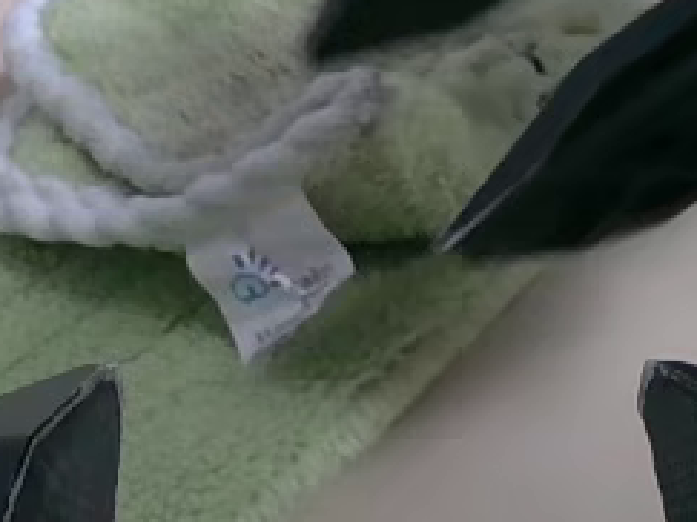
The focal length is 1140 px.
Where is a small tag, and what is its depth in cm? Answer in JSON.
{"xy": [273, 265], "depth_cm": 19.1}
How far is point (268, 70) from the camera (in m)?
0.216
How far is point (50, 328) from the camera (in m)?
0.195
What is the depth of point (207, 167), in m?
0.198
